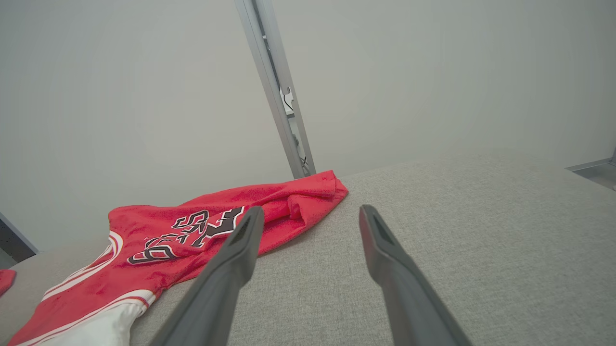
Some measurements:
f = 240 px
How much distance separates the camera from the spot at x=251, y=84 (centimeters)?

58.5 centimeters

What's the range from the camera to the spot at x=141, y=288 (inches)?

9.4 inches

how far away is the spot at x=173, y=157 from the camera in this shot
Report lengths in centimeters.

66.0 centimeters

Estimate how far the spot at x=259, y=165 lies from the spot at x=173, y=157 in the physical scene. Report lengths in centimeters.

23.7 centimeters

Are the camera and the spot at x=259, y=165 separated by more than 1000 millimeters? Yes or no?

no

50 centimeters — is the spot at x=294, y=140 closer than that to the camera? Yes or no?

no

